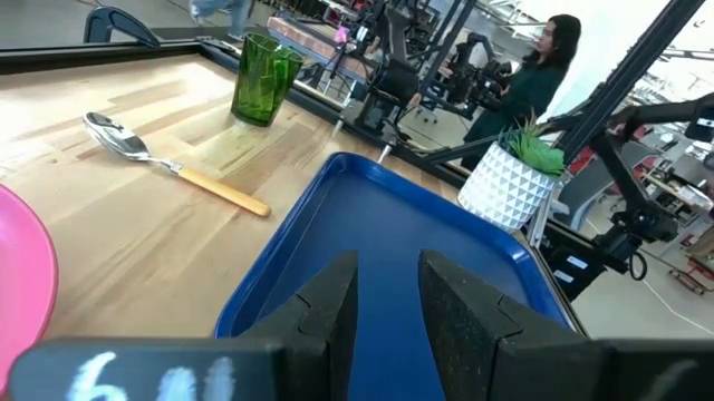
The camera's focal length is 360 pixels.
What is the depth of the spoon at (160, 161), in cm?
32.9
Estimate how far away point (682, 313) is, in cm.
332.4
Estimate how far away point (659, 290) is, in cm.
361.0
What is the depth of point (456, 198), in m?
0.70
